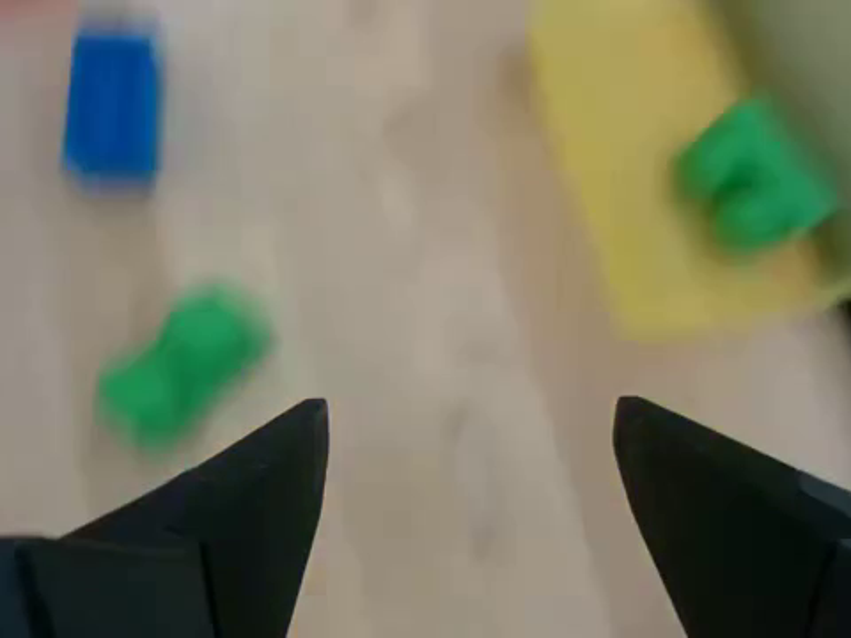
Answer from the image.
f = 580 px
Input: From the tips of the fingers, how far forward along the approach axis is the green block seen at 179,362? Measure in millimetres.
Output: ~89 millimetres
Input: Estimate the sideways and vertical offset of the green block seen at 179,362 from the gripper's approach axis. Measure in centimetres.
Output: left 9 centimetres, then down 3 centimetres
